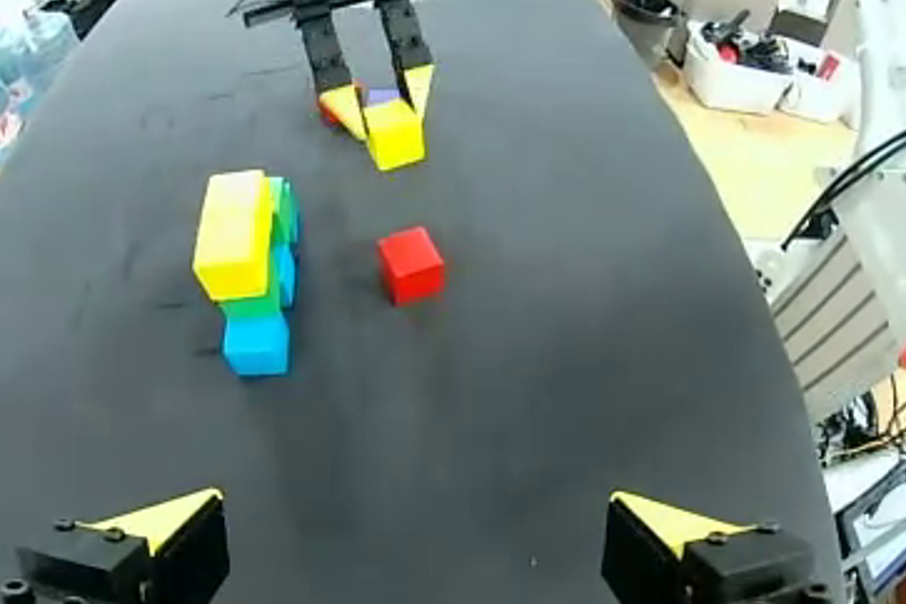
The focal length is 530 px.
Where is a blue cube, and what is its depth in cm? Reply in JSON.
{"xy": [253, 340], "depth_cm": 27.9}
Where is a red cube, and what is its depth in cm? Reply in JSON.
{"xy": [408, 258], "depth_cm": 30.7}
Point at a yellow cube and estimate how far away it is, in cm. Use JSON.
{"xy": [393, 121], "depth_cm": 30.8}
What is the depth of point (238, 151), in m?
0.41
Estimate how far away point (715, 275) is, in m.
0.33
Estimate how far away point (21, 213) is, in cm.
38.3
